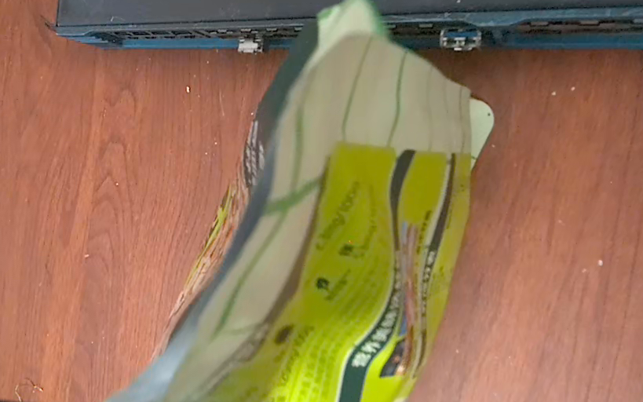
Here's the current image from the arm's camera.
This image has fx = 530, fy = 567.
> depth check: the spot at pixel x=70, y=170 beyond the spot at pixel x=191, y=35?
yes
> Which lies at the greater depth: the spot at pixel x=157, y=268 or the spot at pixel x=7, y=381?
the spot at pixel x=7, y=381
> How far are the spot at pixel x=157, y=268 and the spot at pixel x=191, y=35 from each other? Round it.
5 in
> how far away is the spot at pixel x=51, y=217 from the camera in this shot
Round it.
14 in
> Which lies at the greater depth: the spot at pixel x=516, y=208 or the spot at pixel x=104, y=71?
the spot at pixel x=104, y=71
